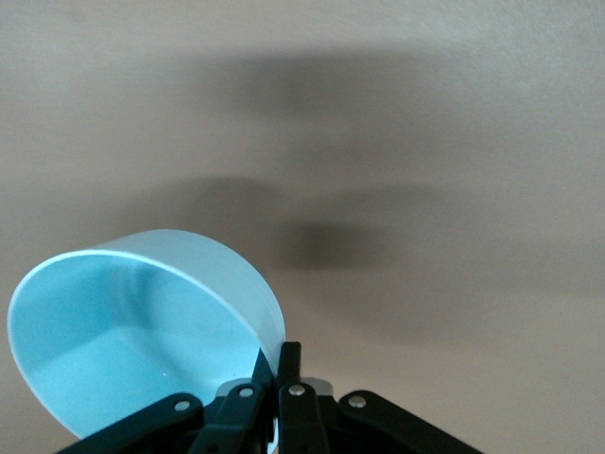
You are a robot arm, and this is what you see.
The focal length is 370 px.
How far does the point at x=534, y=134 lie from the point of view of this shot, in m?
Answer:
Around 0.199 m.
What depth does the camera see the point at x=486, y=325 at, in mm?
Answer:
About 251 mm.
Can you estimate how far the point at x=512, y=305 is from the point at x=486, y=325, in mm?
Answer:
About 23 mm, straight-line.
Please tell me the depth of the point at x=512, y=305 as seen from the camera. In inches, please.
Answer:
Around 9.5 in.
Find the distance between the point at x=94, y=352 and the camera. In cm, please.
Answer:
About 17.1 cm.
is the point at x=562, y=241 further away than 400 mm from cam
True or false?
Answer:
False.
